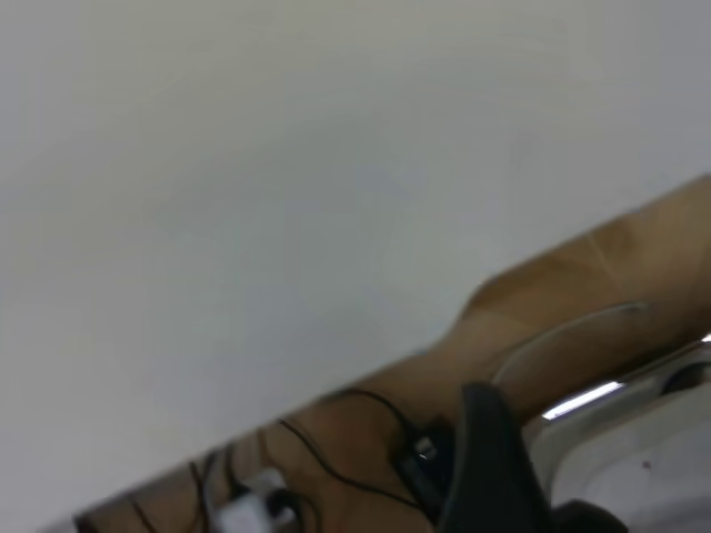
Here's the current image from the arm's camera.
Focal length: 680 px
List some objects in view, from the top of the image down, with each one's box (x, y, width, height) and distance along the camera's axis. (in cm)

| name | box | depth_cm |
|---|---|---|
| black cable | [331, 389, 88, 52] | 121.8 |
| black power adapter | [391, 421, 64, 103] | 116.4 |
| black cable | [223, 443, 27, 58] | 121.5 |
| black cable | [190, 452, 28, 81] | 125.0 |

